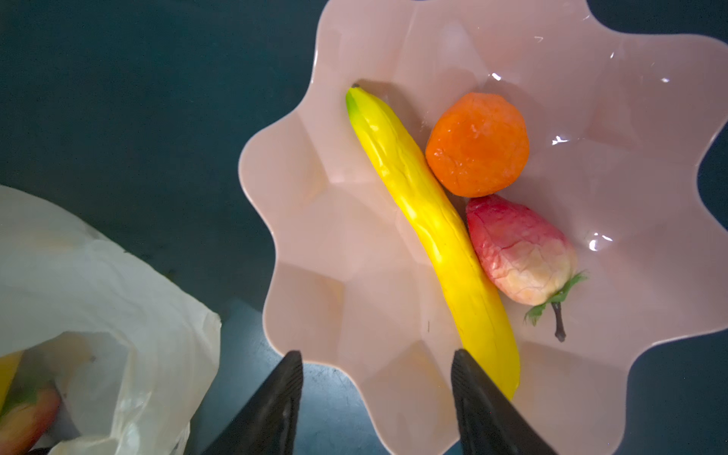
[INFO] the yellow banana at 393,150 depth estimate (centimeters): 15.5
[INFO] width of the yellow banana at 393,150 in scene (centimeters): 2.8
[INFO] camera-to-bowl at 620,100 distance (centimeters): 13.6
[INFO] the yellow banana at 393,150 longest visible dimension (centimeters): 18.3
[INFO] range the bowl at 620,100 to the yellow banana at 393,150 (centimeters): 12.3
